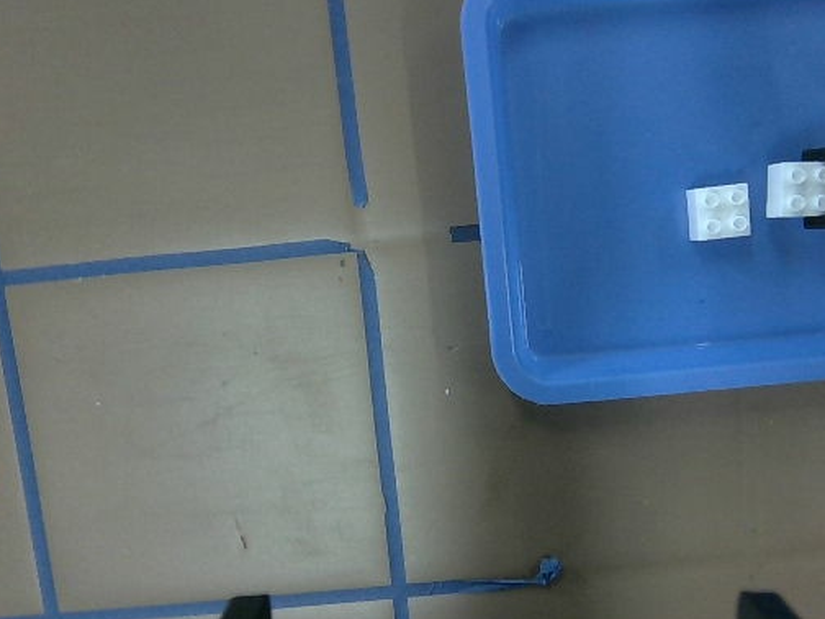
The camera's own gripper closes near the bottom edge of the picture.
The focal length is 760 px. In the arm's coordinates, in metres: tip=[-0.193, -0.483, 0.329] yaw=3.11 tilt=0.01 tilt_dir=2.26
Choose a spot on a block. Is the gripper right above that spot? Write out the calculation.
Block: pixel (719, 210)
Where the gripper would land: (470, 355)
Gap right in the image ≈ 0.154 m
Gap up in the image ≈ 0.089 m
Image right, in the arm's axes = (cos(yaw), sin(yaw)) = (cos(3.11), sin(3.11)) = (-1.000, 0.032)
Image up, in the arm's axes = (-sin(yaw), cos(yaw)) = (-0.032, -1.000)
Move = gap right * image right + gap up * image up = 0.154 * (-1.000, 0.032) + 0.089 * (-0.032, -1.000) = (-0.157, -0.084) m
New position = tip + move = (-0.193, -0.483) + (-0.157, -0.084) = (-0.350, -0.567) m
Length of the move = sqrt((-0.157)^2 + (-0.084)^2) = 0.178 m
Lined up (within 0.02 m)? 0.178 >= 0.02, so no
